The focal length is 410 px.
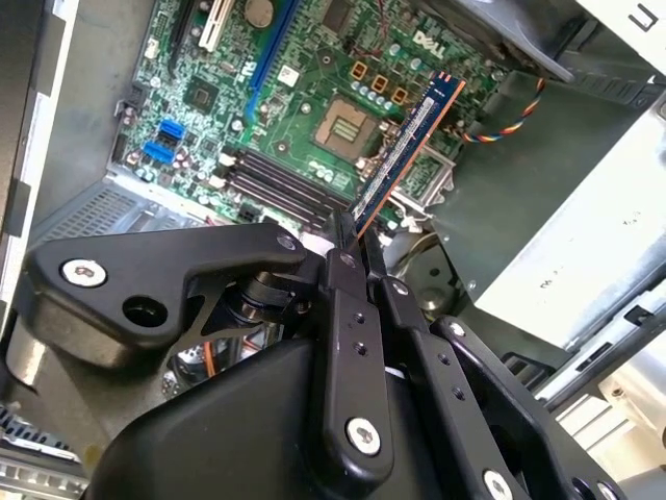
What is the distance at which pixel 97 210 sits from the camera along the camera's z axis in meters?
0.314

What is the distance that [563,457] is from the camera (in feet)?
0.272

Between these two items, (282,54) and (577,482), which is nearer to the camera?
(577,482)

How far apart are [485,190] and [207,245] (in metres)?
0.241

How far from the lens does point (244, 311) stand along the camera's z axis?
105 mm

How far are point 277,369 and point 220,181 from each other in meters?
0.279

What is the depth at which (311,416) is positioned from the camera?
6.8cm

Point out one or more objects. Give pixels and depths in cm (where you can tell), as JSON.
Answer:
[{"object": "ram", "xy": [411, 146]}, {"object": "motherboard", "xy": [224, 99], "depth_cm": 31.8}]

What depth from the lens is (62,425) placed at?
6.6cm

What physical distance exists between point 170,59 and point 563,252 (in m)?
0.294

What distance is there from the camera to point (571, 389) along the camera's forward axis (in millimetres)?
267

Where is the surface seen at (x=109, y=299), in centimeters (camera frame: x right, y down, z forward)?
(-3.5, 0.8, 6.4)

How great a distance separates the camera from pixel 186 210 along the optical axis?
37.0 centimetres

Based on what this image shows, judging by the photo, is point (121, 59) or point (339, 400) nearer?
point (339, 400)

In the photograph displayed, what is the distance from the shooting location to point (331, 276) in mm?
111

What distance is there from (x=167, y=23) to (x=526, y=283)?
11.77 inches

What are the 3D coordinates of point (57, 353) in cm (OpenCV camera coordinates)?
(-4.3, 1.6, 6.4)
